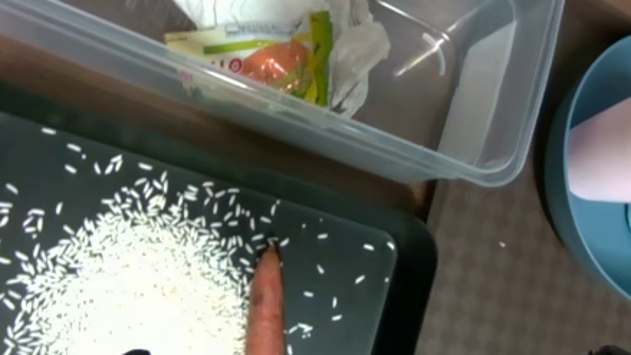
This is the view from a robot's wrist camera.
Relative to the camera, the surface at (46, 243) sits at a depth of 0.26 m.
Of the surface at (521, 38) and the surface at (456, 105), the more remote from the camera is the surface at (456, 105).
Seen from the camera, the surface at (187, 174) lies at a depth of 0.28 m.
Between the surface at (78, 22) and the surface at (178, 35), the greater distance from the camera belongs to the surface at (178, 35).
